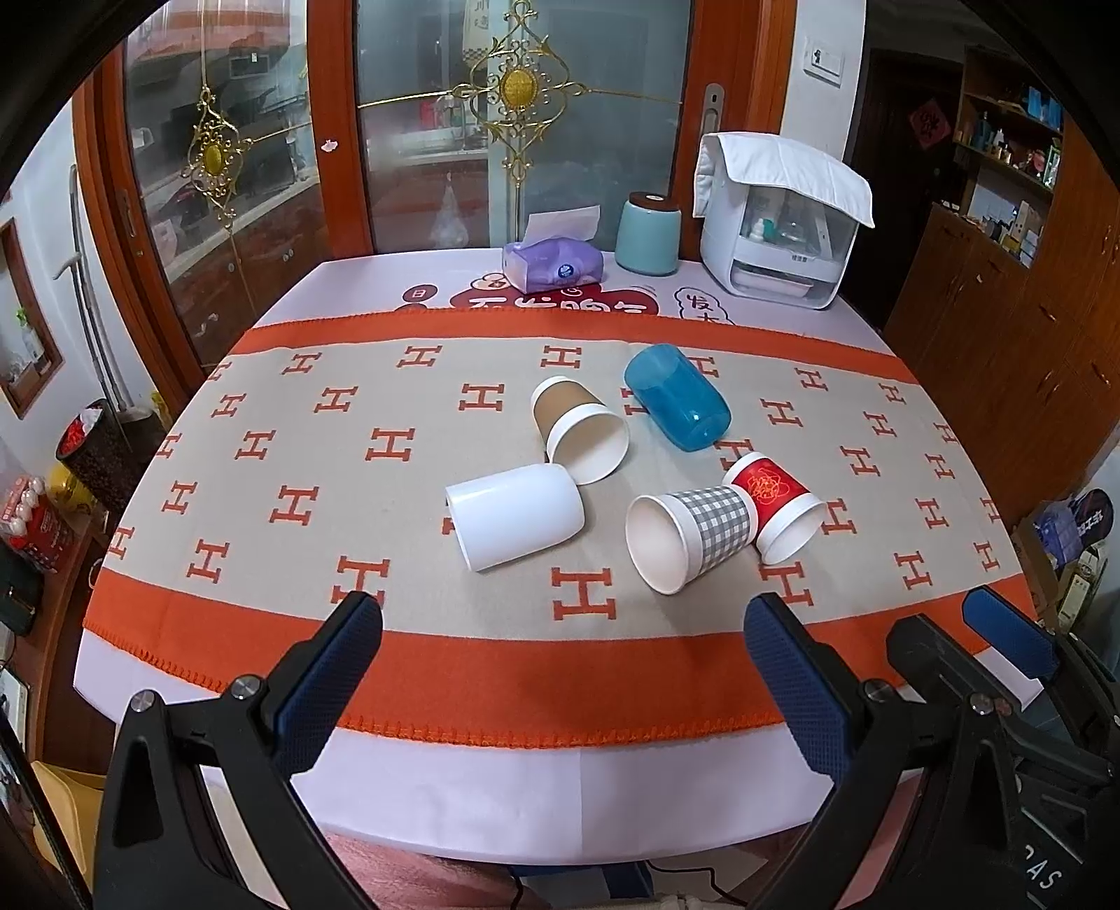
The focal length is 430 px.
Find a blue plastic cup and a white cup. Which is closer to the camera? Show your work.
Blue plastic cup: pixel (682, 402), depth: about 39.0 cm
White cup: pixel (515, 513), depth: about 29.6 cm
Comparison: 29.6 < 39.0
Closer to the camera: white cup
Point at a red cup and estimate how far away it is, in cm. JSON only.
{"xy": [791, 513], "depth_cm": 28.8}
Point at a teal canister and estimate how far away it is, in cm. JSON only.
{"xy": [647, 241], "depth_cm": 63.5}
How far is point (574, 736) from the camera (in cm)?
24.3
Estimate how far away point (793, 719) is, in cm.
7.6
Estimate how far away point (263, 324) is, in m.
0.565
